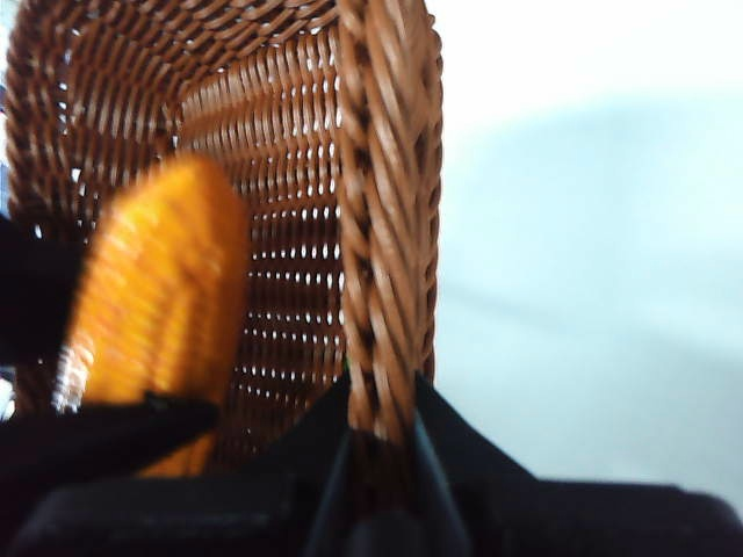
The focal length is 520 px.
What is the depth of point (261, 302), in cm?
21.1
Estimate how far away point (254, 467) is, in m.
0.082
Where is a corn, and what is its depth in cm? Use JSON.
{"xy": [158, 312], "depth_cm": 15.5}
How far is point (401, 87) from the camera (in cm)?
10.3
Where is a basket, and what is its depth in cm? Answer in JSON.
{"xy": [310, 98], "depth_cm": 19.8}
